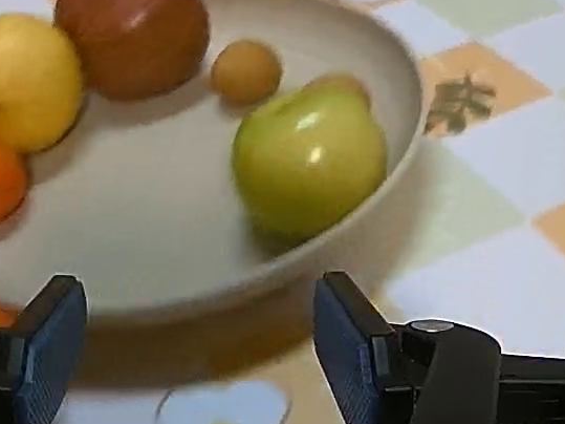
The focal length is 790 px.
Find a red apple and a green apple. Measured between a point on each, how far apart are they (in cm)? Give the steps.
Red apple: at (132, 25), depth ≈ 30.3 cm
Green apple: at (310, 162), depth ≈ 22.4 cm
Difference in the image plane ≈ 7.5 cm
Depth difference = 30.3 − 22.4 = 7.9 cm
Total distance = √(difference in the image plane² + depth difference²) = √(7.5² + 7.9²) = 10.9 cm
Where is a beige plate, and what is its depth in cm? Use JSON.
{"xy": [132, 214], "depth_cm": 27.1}
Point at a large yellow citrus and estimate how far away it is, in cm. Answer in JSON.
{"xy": [14, 83], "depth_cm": 28.4}
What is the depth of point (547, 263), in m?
0.21
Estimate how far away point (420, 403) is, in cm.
7.6
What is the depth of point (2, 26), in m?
0.30
